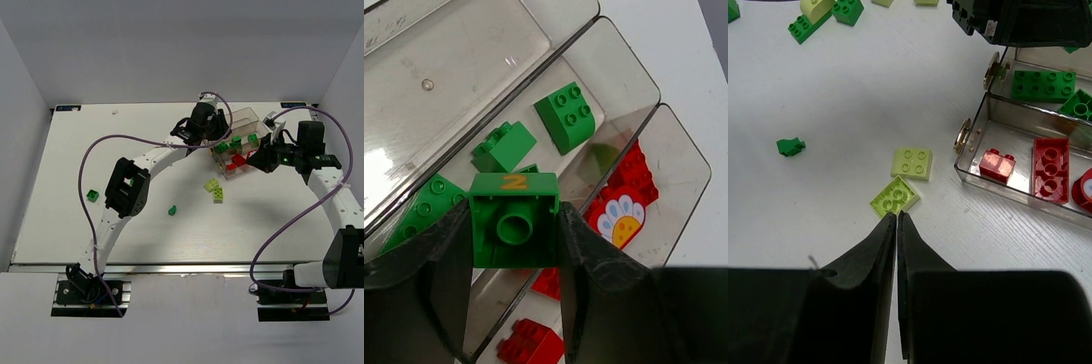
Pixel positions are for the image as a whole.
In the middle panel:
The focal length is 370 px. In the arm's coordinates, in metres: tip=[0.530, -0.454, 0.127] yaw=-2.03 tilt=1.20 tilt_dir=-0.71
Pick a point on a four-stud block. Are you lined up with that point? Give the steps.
Four-stud block: pixel (564, 116)
Spot straight below the gripper: (516, 208)
Gap right in the picture ≈ 0.084 m
Gap up in the picture ≈ 0.083 m
Picture right, in the arm's axes = (cos(yaw), sin(yaw)) = (cos(-2.03), sin(-2.03)) = (-0.443, -0.896)
Picture up, in the arm's axes = (-sin(yaw), cos(yaw)) = (0.896, -0.443)
Move = gap right × picture right + gap up × picture up = 0.084 × (-0.443, -0.896) + 0.083 × (0.896, -0.443) = (0.037, -0.112) m
Target = tip + move = (0.530, -0.454) + (0.037, -0.112) = (0.567, -0.566) m
Length of the move = √(0.037² + (-0.112)²) = 0.118 m
Lined up (within 0.02 m)? 0.118 ≥ 0.02, so no
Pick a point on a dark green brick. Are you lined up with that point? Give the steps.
Dark green brick: pixel (515, 206)
Spot straight below the gripper: (516, 208)
Gap right in the picture ≈ -0.008 m
Gap up in the picture ≈ -0.002 m
Picture right, in the arm's axes = (cos(yaw), sin(yaw)) = (cos(-2.03), sin(-2.03)) = (-0.443, -0.896)
Picture up, in the arm's axes = (-sin(yaw), cos(yaw)) = (0.896, -0.443)
Move = gap right × picture right + gap up × picture up = -0.008 × (-0.443, -0.896) + (-0.002) × (0.896, -0.443) = (0.002, 0.008) m
Target = tip + move = (0.530, -0.454) + (0.002, 0.008) = (0.532, -0.446) m
Length of the move = √(0.002² + 0.008²) = 0.008 m
Lined up (within 0.02 m)? 0.008 < 0.02, so yes
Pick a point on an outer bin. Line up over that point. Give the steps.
Outer bin: pixel (425, 62)
Spot straight below the gripper: (516, 208)
Gap right in the picture ≈ -0.017 m
Gap up in the picture ≈ 0.109 m
Picture right, in the arm's axes = (cos(yaw), sin(yaw)) = (cos(-2.03), sin(-2.03)) = (-0.443, -0.896)
Picture up, in the arm's axes = (-sin(yaw), cos(yaw)) = (0.896, -0.443)
Move = gap right × picture right + gap up × picture up = -0.017 × (-0.443, -0.896) + 0.109 × (0.896, -0.443) = (0.105, -0.033) m
Target = tip + move = (0.530, -0.454) + (0.105, -0.033) = (0.635, -0.487) m
Length of the move = √(0.105² + (-0.033)²) = 0.110 m
Lined up before moving (within 0.02 m)? 0.110 ≥ 0.02, so no
